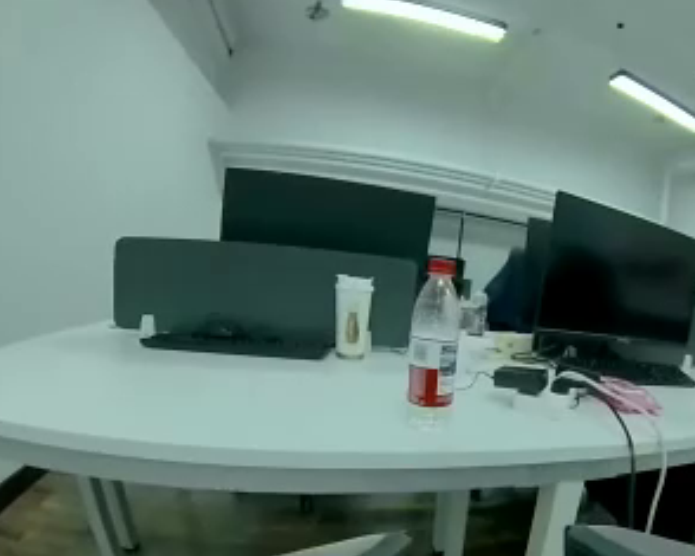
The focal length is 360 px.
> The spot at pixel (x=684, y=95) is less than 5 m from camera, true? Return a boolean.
true
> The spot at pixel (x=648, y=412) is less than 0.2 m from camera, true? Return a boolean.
false
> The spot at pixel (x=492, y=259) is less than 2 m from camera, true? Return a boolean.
false
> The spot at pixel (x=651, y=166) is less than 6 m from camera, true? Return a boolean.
true
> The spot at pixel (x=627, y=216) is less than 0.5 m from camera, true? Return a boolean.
false
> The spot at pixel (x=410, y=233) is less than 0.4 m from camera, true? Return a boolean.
false
